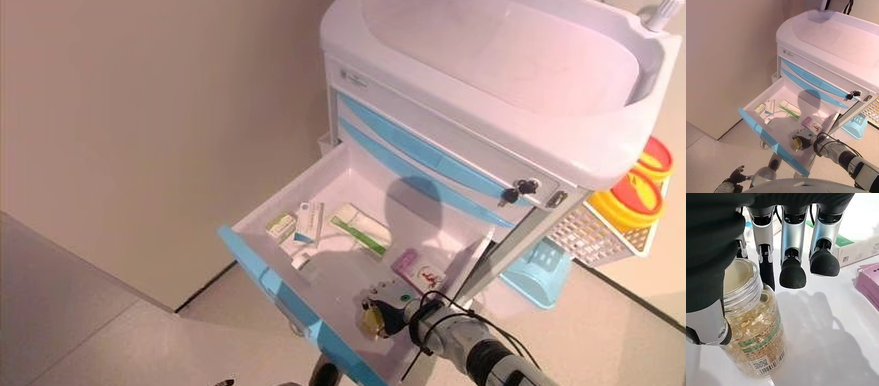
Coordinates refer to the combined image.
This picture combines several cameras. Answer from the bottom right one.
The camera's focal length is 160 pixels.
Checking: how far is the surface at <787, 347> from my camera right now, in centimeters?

roughly 17.0 cm

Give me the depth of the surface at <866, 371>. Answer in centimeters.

roughly 14.1 cm

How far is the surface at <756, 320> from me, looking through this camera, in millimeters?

roughly 91 mm

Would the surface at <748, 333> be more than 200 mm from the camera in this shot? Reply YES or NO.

NO

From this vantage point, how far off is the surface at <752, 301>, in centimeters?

roughly 8.8 cm

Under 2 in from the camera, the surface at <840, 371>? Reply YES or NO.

NO

